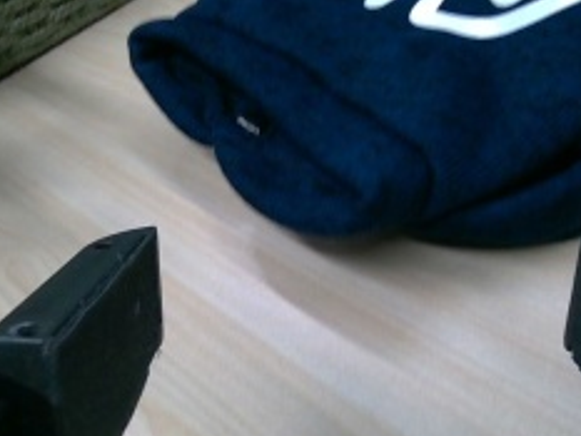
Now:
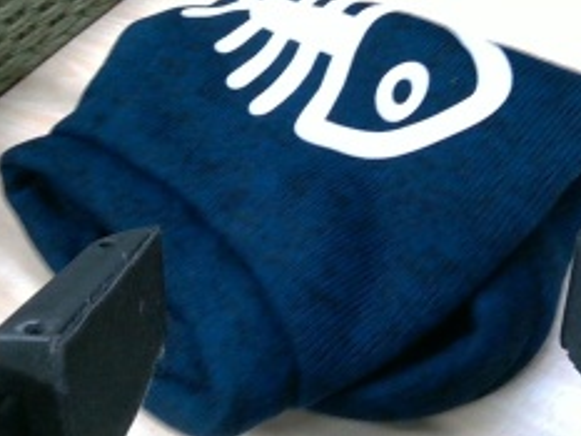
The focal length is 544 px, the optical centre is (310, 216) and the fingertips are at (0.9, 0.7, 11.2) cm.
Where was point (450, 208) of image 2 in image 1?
[566, 59]
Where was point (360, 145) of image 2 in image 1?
[473, 26]
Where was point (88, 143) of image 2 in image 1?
[214, 23]
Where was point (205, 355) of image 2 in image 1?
[342, 168]
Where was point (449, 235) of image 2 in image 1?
[567, 79]
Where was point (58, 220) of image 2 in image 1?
[180, 86]
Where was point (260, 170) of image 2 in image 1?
[381, 42]
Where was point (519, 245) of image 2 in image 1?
out of view
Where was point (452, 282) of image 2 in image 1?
[570, 116]
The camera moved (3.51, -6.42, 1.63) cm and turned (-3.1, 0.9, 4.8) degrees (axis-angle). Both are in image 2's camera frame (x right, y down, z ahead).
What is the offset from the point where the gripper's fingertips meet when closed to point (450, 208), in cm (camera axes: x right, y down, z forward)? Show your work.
In image 1: (566, 59)
Lens distortion: small
With the camera's turn undone = (566, 59) rotated by (3.1, -0.9, -4.8) degrees = (545, 7)
Disparity in y = 7 − 208 = -201 px
Pixels from centre = 7 − 216 = -209 px
Depth = (focal length × move down − pixels from centre × move ahead) ÷ disparity = (544 × (-6.42) − (-209) × 1.63) ÷ (-201) = (-3492.48 − (-340.67)) ÷ (-201) = -3151.81 ÷ (-201) = 15.7 cm
Right of the camera = (x − centre x) × depth ÷ focal length = (450 − 310) × 15.7 ÷ 544 = 4.0 cm
Down from the camera = (y − centre y) × depth ÷ focal length = (208 − 216) × 15.7 ÷ 544 = -0.2 cm
From the fingertips = (right, down, depth) − fingertips = (4.0, -0.2, 15.7) − (0.9, 0.7, 11.2) = (3.1, -0.9, 4.5) cm
Between the fingers? no
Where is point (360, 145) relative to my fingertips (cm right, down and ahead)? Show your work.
In image 1: (473, 26)
Lens distortion: small
With the camera's turn undone = (473, 26) rotated by (3.1, -0.9, -4.8) degrees = (449, -20)
Disparity in y = -20 − 145 = -165 px
Pixels from centre = -20 − 216 = -236 px
Depth = (focal length × move down − pixels from centre × move ahead) ÷ disparity = (544 × (-6.42) − (-236) × 1.63) ÷ (-165) = (-3492.48 − (-384.68)) ÷ (-165) = -3107.8 ÷ (-165) = 18.8 cm
Right of the camera = (x − centre x) × depth ÷ focal length = (360 − 310) × 18.8 ÷ 544 = 1.7 cm
Down from the camera = (y − centre y) × depth ÷ focal length = (145 − 216) × 18.8 ÷ 544 = -2.5 cm
From the fingertips = (right, down, depth) − fingertips = (1.7, -2.5, 18.8) − (0.9, 0.7, 11.2) = (0.8, -3.2, 7.6) cm
Between the fingers? no
